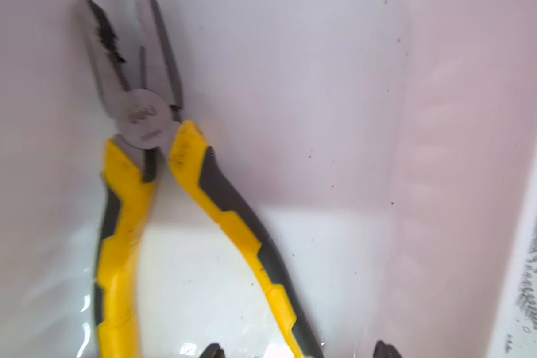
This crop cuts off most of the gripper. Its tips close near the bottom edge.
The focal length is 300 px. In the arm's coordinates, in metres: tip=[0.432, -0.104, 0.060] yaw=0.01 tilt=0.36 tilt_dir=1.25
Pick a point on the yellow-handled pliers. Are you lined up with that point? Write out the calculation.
Yellow-handled pliers: pixel (143, 109)
Going straight down, the gripper lands at: (299, 295)
Gap right in the image ~ -0.058 m
Gap up in the image ~ 0.075 m
Image right, in the arm's axes = (cos(yaw), sin(yaw)) = (cos(0.01), sin(0.01)) = (1.000, 0.010)
Image up, in the arm's axes = (-sin(yaw), cos(yaw)) = (-0.010, 1.000)
Move = gap right * image right + gap up * image up = -0.058 * (1.000, 0.010) + 0.075 * (-0.010, 1.000) = (-0.059, 0.074) m
Target = tip + move = (0.432, -0.104) + (-0.059, 0.074) = (0.373, -0.030) m
Length of the move = sqrt((-0.059)**2 + 0.074**2) = 0.095 m
Lined up (within 0.02 m)? 0.095 >= 0.02, so no
